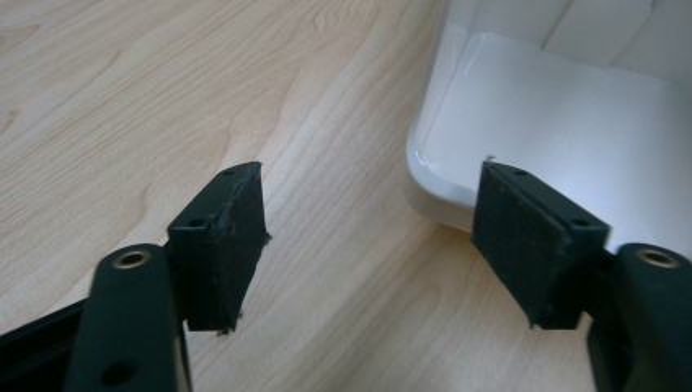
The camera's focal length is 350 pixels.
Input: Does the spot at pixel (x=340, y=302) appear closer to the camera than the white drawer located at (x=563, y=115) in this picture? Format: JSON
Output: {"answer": true}
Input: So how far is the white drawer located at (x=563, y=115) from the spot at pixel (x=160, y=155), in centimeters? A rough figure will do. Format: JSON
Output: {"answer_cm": 22}
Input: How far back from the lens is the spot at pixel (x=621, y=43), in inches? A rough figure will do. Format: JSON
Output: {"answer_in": 8}
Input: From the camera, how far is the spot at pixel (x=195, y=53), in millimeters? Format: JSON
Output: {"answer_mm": 215}
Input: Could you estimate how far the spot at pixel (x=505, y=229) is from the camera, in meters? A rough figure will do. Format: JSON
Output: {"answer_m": 0.09}
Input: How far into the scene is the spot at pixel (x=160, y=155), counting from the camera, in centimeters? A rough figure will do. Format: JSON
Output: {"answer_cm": 17}
